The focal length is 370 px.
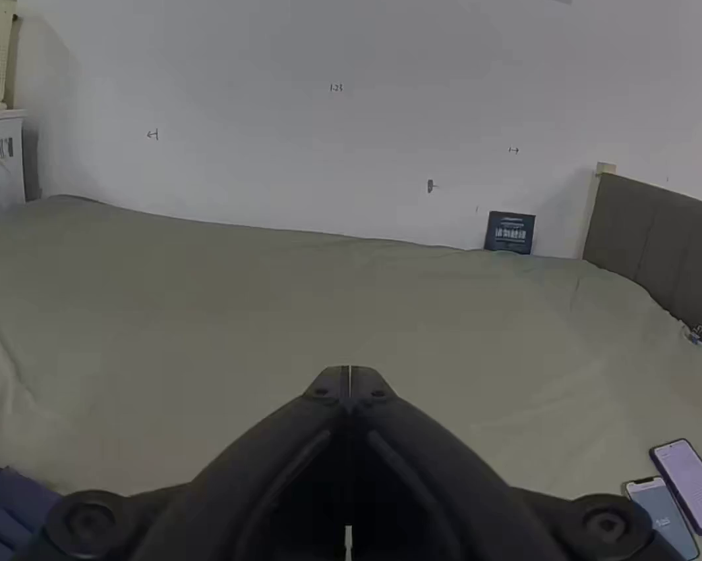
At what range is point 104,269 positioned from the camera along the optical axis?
729 mm

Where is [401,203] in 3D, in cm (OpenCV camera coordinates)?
(16.4, -24.8, 119.5)

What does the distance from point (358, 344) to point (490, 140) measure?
85.3 cm

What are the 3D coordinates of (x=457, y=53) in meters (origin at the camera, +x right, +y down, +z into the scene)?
(0.342, -0.701, 0.993)

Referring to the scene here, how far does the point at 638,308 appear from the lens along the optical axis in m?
0.726

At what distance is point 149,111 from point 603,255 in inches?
62.94

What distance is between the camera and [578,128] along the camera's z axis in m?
1.065

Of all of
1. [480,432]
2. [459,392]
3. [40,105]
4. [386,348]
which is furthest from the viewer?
[40,105]

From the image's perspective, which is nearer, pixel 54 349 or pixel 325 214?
pixel 54 349

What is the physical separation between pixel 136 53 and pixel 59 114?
0.447 metres

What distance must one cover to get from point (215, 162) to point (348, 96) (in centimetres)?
49.5

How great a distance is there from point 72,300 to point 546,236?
4.586 feet

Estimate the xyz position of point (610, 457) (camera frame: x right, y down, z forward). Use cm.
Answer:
(34.0, 25.6, 39.6)

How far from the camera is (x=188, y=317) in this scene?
631 mm

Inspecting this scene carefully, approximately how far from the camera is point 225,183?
118.5cm

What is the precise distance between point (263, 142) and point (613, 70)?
1.275 m

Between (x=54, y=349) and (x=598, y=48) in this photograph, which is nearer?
(x=54, y=349)

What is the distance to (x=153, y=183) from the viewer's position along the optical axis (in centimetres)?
119.3

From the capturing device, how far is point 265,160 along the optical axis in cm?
115.1

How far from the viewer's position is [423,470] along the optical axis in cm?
7.0

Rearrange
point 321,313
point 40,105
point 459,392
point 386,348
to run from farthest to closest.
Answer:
point 40,105 → point 321,313 → point 386,348 → point 459,392

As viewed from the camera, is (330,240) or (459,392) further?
(330,240)

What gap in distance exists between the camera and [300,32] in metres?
0.983
